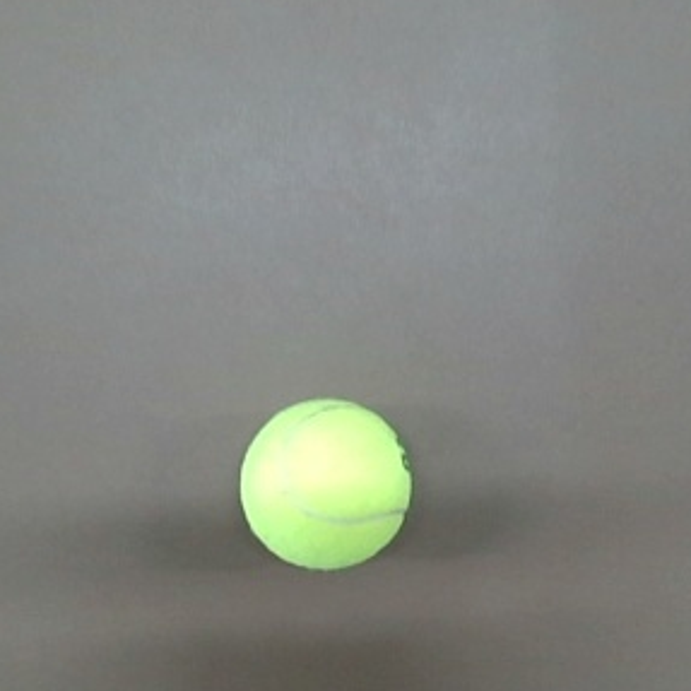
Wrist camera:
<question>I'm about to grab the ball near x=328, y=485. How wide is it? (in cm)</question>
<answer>It measures about 6.7 centimeters.</answer>
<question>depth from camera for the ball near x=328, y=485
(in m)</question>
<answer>0.355 meters.</answer>
